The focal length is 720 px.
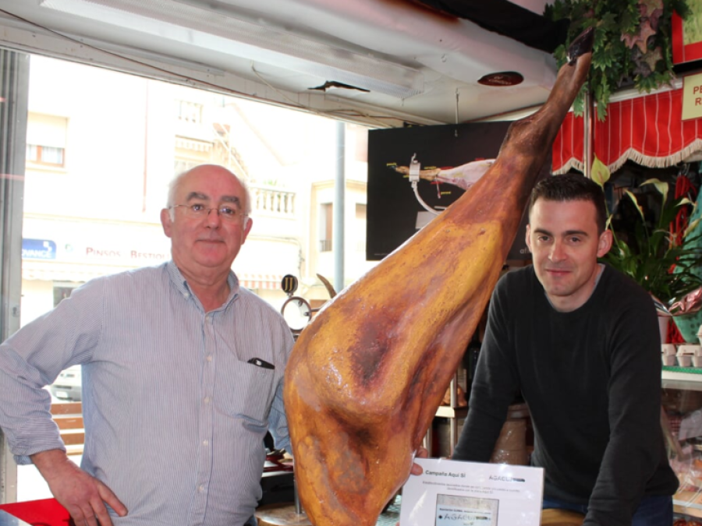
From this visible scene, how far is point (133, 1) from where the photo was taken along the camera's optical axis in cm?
314

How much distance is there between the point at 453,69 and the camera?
3.94 metres

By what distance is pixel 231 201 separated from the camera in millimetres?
1940

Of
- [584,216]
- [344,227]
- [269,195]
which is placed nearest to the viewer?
[584,216]

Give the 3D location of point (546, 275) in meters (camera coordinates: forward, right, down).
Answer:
(1.56, 0.43, 0.03)

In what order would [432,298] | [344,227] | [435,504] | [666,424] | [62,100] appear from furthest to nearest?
[62,100]
[344,227]
[666,424]
[435,504]
[432,298]

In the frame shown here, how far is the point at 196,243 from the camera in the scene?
6.39 ft

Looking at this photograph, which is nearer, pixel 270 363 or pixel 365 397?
pixel 365 397

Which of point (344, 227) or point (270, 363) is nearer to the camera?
point (270, 363)

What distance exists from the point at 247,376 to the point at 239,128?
1100cm

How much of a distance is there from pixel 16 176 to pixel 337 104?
214 cm

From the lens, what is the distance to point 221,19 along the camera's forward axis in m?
3.40

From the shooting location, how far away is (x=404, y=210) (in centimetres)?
489

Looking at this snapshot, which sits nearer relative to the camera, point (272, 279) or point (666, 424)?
point (666, 424)

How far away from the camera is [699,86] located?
3534 millimetres

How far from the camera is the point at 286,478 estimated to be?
3.20 meters

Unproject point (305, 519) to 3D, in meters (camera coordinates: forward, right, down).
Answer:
(2.55, -0.16, 0.91)

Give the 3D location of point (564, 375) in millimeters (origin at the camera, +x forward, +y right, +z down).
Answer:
(1804, 546, 288)

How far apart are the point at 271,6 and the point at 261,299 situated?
174 centimetres

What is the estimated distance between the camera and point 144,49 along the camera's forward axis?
4.06 meters

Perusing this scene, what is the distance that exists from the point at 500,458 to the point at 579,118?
2.03 meters

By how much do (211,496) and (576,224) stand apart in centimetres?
119

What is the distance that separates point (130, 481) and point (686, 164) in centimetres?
341
